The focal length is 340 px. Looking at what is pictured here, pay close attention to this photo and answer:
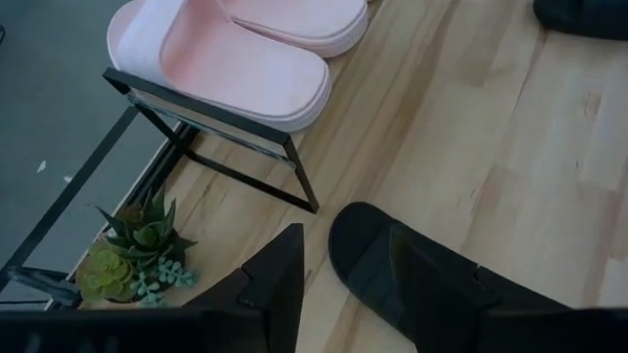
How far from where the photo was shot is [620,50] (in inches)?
18.01

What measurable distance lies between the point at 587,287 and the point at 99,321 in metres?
0.459

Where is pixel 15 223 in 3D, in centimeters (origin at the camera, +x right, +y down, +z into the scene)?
(-130.5, 20.6, 147.9)

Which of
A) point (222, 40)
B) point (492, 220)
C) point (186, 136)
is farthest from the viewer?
point (186, 136)

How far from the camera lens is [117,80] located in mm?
310

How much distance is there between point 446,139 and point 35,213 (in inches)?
69.16

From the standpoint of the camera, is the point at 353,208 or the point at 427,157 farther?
the point at 427,157

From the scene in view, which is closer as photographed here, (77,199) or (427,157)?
(427,157)

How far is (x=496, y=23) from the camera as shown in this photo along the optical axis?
0.505m

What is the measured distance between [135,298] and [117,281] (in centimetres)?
2.7

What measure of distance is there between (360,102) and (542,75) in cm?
25.1

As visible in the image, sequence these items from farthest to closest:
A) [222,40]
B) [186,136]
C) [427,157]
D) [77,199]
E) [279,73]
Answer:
1. [77,199]
2. [186,136]
3. [427,157]
4. [222,40]
5. [279,73]

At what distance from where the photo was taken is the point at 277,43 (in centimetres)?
31.2

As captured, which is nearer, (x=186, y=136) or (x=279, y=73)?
(x=279, y=73)

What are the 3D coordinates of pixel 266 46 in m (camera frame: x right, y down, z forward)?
(-0.043, -0.119, 0.313)

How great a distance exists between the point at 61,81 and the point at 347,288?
2066 mm

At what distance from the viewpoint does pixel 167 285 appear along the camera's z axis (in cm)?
36.9

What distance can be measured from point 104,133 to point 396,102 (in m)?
1.595

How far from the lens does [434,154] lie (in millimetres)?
436

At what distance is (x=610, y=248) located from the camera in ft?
1.194

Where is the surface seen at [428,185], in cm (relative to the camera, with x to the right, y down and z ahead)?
(14.3, 1.2, 42.1)

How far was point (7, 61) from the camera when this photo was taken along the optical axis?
1.901m

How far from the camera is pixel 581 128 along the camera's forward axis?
42.2 centimetres
